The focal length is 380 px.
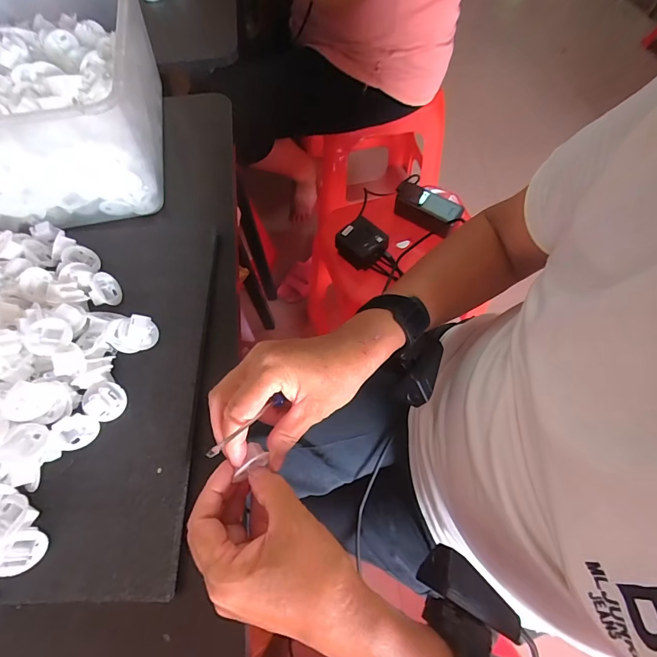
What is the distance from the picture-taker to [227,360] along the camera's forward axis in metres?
0.379

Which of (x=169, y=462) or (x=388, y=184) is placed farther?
(x=388, y=184)

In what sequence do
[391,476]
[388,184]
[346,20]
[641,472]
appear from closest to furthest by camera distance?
[641,472]
[391,476]
[346,20]
[388,184]

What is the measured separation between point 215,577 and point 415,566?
0.940 feet

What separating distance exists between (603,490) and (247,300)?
0.989 meters

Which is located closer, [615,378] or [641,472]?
[641,472]

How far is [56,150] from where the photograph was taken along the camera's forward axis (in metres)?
0.341

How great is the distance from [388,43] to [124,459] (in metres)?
0.840

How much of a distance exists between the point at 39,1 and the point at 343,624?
0.735m

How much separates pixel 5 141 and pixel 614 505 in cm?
51.9

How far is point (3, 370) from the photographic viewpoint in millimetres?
300

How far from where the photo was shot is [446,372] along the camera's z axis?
39.9cm

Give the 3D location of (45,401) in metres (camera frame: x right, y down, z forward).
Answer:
(-0.227, 0.059, 0.309)

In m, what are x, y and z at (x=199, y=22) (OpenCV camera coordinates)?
(-0.236, -0.565, 0.697)

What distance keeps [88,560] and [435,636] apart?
251 mm

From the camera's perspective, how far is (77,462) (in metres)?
0.316

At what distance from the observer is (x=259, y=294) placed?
3.752ft

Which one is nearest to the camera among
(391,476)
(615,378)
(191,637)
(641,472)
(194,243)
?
(641,472)

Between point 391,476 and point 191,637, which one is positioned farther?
point 391,476

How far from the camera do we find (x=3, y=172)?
354 mm

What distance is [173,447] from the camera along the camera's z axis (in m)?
0.315

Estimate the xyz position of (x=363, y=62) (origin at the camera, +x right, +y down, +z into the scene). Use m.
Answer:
(0.072, -0.545, 0.764)

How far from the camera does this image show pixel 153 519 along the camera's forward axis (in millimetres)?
292
